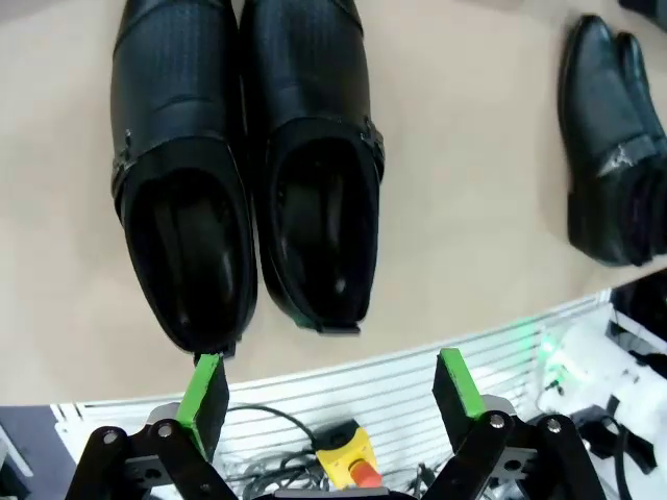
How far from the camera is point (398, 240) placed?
1.027ft

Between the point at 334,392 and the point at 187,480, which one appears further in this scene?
the point at 334,392

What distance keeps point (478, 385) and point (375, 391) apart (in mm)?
205

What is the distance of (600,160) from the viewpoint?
11.66 inches

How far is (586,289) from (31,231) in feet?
1.970

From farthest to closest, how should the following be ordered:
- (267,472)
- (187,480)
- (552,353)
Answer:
(552,353) > (267,472) > (187,480)

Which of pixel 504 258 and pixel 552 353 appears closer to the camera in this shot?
pixel 504 258

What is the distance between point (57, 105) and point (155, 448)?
0.246 meters

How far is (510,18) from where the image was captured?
278mm

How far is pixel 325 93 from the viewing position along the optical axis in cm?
18.1

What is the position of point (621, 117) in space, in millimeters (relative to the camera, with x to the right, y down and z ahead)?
(285, -137, 277)

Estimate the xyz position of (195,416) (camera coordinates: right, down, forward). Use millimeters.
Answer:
(-40, 47, 98)

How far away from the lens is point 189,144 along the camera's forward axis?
156mm

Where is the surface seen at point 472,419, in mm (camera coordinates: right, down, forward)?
(41, 48, 99)

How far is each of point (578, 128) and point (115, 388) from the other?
19.69 inches

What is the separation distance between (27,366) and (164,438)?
0.281m

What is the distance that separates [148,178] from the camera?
0.503 ft

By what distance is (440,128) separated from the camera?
29.3 centimetres

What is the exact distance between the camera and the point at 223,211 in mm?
175

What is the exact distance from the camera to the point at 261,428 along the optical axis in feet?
1.661

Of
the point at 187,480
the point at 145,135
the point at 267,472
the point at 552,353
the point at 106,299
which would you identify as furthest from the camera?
the point at 552,353

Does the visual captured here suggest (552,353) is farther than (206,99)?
Yes

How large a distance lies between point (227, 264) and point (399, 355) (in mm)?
408
